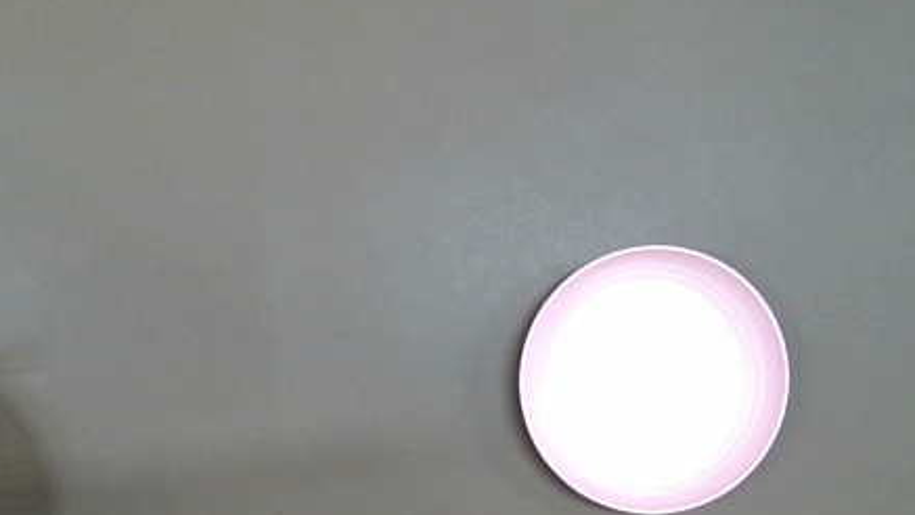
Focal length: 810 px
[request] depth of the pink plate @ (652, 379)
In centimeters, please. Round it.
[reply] I'd say 61 cm.
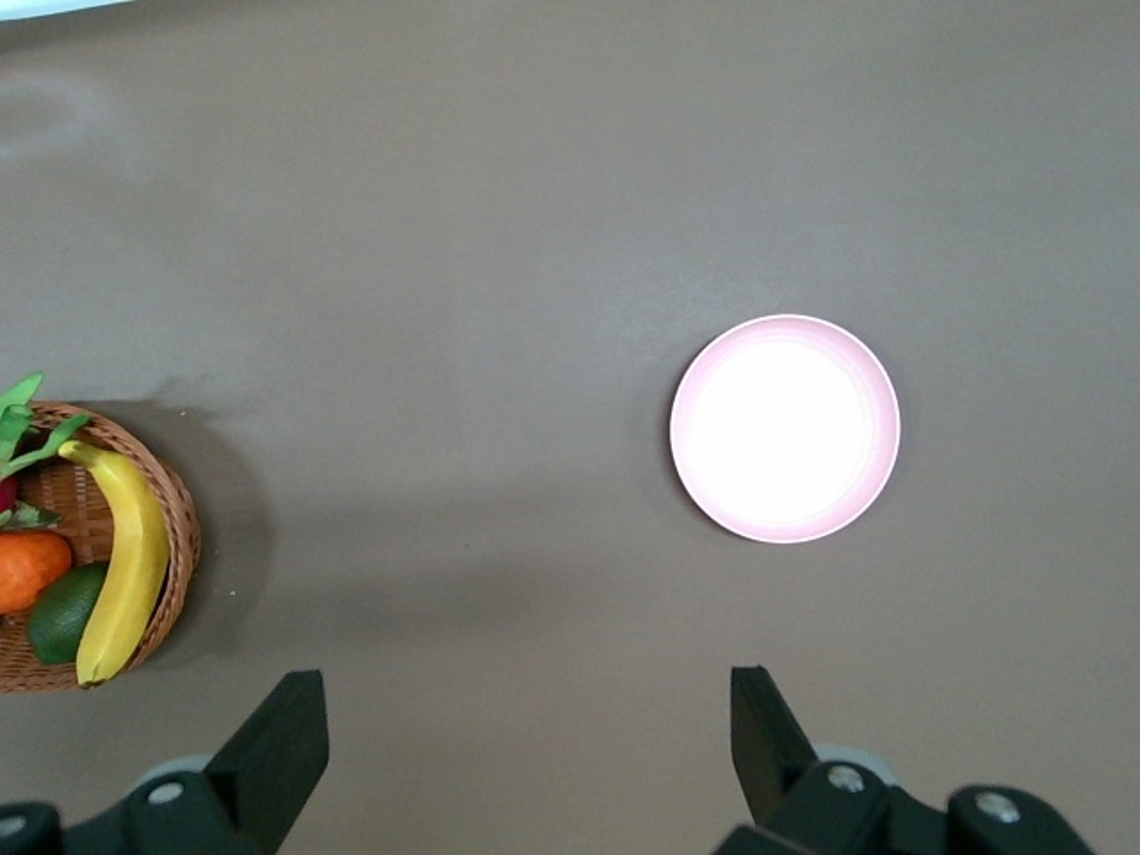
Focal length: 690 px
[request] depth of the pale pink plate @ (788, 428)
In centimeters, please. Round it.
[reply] I'd say 61 cm.
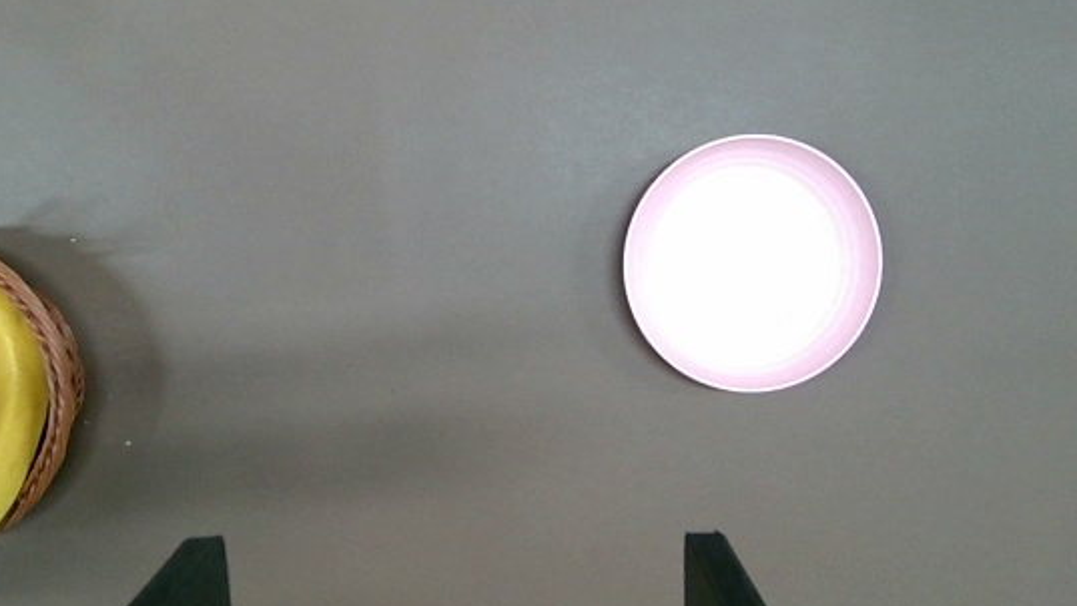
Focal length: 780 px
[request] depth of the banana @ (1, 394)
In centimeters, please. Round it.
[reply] I'd say 57 cm.
